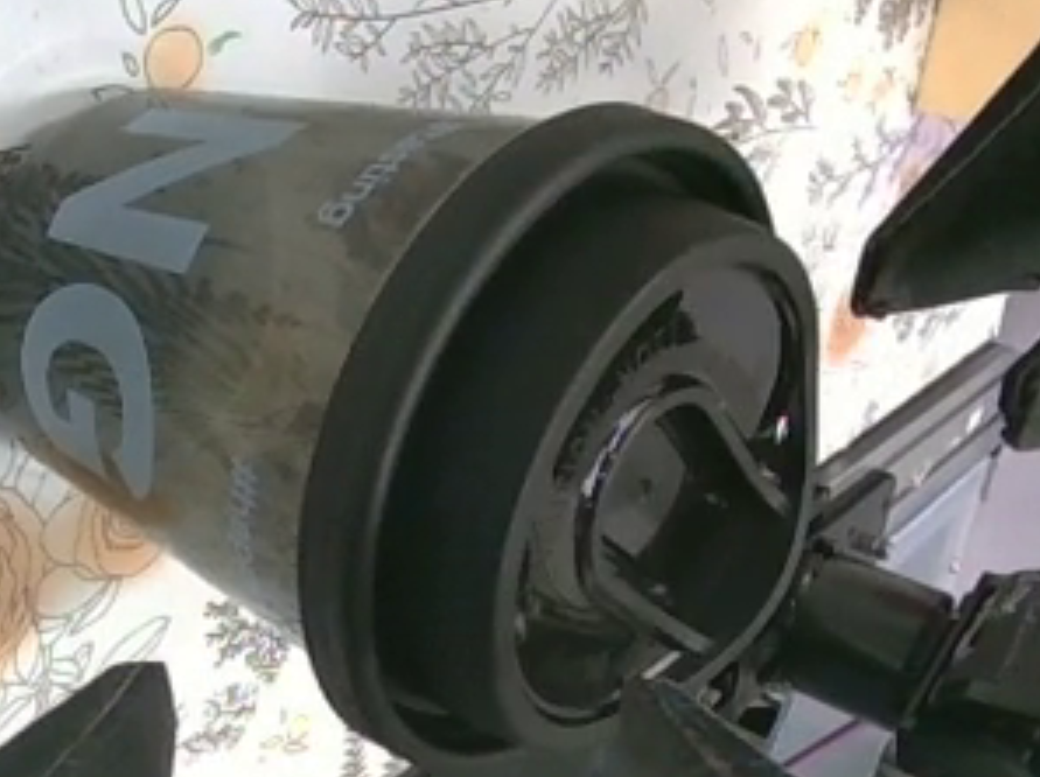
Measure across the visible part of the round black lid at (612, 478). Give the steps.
Real size: about 6.9 cm
Endpoints: (501, 743), (726, 208)
Apparent size = sqrt((726 - 501)^2 + (743 - 208)^2) = 580 px
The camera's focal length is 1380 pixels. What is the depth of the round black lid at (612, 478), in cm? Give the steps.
Depth = focal length * real size / apparent size = 1380 * 6.9 / 580 = 16.4 cm
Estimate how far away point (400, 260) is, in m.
0.148
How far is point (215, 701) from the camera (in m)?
0.302
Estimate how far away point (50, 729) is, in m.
0.120
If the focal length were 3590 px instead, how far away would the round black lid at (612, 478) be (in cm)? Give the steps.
Depth = focal length * real size / apparent size = 3590 * 6.9 / 580 = 42.7 cm
